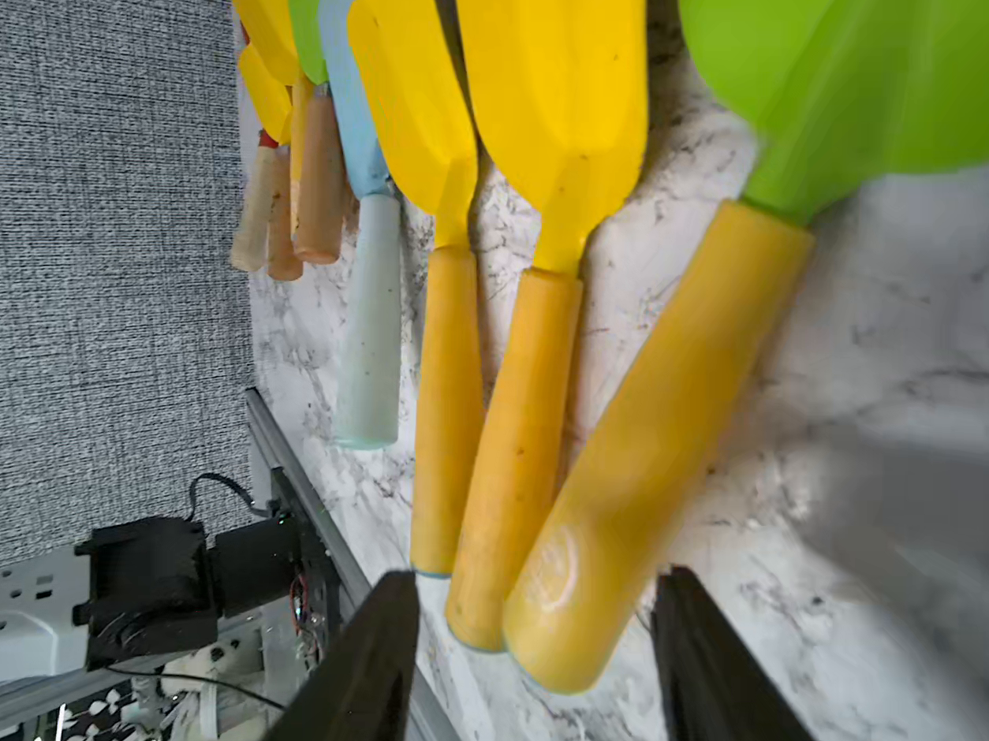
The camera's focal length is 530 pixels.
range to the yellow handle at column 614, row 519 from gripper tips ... 2 cm
